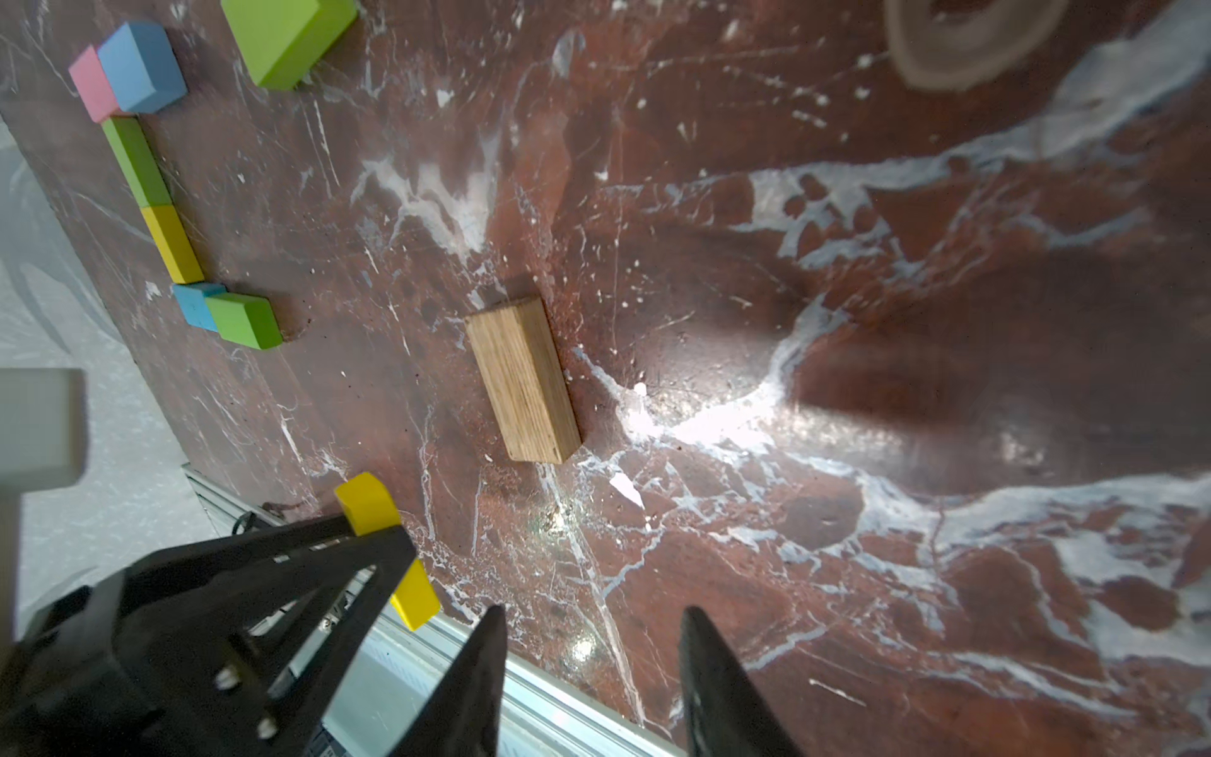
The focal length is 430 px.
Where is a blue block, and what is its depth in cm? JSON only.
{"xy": [140, 65], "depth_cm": 22.3}
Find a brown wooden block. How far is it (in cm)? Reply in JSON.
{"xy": [524, 381], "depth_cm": 16.0}
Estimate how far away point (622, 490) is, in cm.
17.5
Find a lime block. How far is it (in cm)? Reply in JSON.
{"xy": [288, 35], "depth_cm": 15.7}
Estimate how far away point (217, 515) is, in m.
0.626
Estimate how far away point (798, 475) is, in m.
0.132
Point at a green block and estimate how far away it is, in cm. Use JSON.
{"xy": [137, 161], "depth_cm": 28.5}
